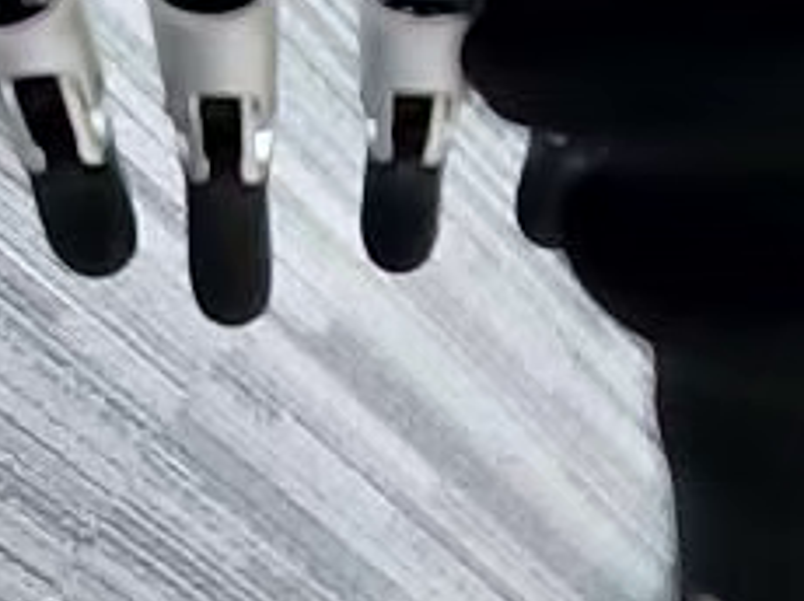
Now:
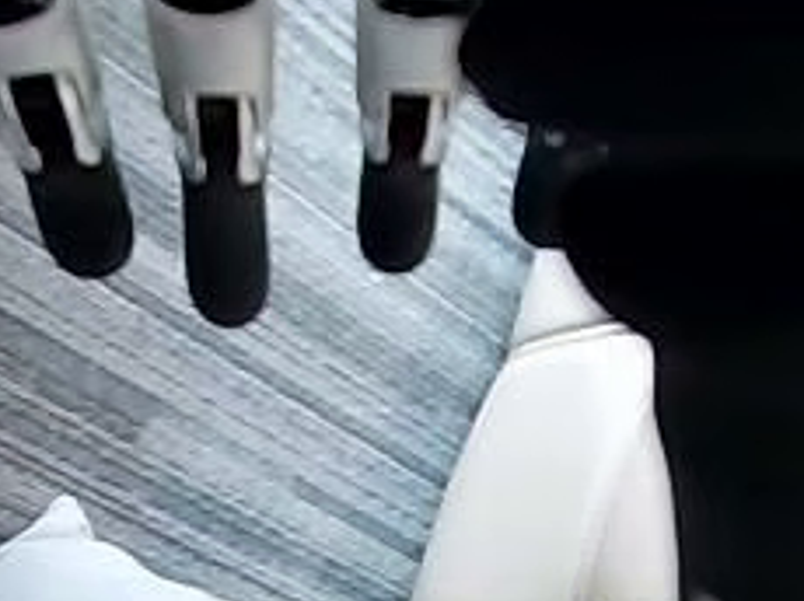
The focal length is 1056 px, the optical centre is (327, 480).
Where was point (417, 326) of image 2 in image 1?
[608, 544]
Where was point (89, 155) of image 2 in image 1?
on the gripper
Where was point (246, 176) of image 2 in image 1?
on the gripper
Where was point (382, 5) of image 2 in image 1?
on the gripper
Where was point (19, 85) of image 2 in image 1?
on the gripper
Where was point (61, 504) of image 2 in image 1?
out of view
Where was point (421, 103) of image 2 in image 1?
on the gripper
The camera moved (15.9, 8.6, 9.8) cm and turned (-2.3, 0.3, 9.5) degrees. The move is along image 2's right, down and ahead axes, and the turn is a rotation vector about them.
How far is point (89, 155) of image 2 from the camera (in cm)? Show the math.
Same point in image 1: it moves with the camera, so can't triangulate
Estimated depth ≈ 15.5 cm
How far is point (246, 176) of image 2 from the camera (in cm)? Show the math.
Same point in image 1: it moves with the camera, so can't triangulate
Estimated depth ≈ 17.7 cm
